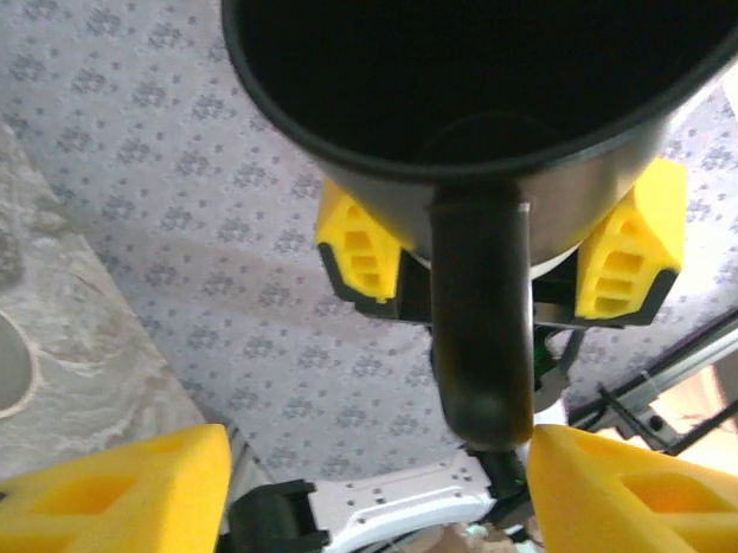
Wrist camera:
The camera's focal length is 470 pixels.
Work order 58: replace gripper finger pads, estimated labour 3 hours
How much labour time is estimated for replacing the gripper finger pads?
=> The estimated labour is 3 hours.
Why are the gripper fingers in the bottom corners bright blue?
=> The gripper fingers in the bottom corners are actually yellow, not blue.
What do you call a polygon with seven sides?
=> A heptagon
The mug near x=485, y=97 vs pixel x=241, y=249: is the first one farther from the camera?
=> no
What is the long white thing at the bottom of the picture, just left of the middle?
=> It looks like a white section of a robot arm.
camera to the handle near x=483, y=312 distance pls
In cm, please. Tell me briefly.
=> The handle near x=483, y=312 sits 7 centimetres from the camera.
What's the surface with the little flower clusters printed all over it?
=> A patterned wall covering or cloth
